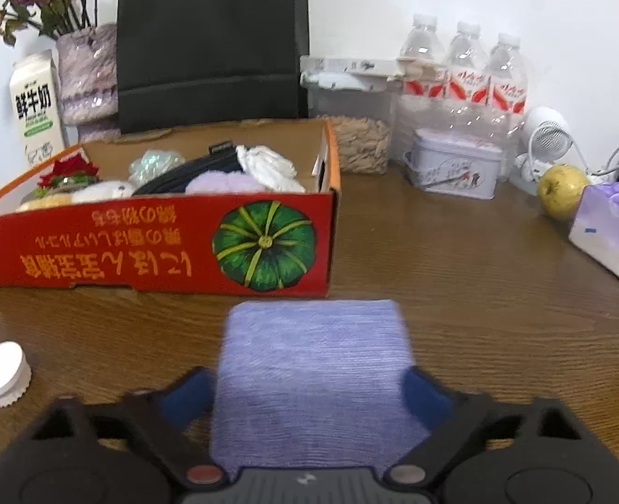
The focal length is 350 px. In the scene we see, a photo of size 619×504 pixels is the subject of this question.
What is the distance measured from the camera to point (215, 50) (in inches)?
13.77

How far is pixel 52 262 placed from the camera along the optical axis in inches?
7.81

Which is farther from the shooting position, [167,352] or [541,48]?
[541,48]

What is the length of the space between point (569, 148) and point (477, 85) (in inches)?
6.54

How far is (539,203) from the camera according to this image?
15.09 inches

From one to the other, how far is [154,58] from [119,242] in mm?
309

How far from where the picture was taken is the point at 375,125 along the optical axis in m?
0.39

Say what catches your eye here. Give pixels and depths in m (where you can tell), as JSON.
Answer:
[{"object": "green pumpkin", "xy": [265, 245], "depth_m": 0.189}, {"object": "small white tin", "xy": [453, 170], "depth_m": 0.359}, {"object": "white ribbed plastic bottle cap", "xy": [3, 374]}, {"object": "flat lavender woven cloth pouch", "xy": [314, 360], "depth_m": 0.146}, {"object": "yellow pear", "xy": [563, 191], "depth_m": 0.306}]

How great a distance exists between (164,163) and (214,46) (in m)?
0.16

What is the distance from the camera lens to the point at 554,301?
0.21 m

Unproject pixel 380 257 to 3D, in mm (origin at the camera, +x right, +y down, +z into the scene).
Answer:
(53, 3, 254)

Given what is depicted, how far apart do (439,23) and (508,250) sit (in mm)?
343

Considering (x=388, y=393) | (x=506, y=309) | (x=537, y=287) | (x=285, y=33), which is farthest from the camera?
(x=285, y=33)

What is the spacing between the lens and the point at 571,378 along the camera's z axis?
14.9cm

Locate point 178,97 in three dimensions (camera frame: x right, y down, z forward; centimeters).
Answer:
(-16.2, -19.9, 38.4)

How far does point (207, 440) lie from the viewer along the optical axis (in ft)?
0.38

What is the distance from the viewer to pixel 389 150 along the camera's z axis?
0.41 metres

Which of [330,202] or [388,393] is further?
[330,202]
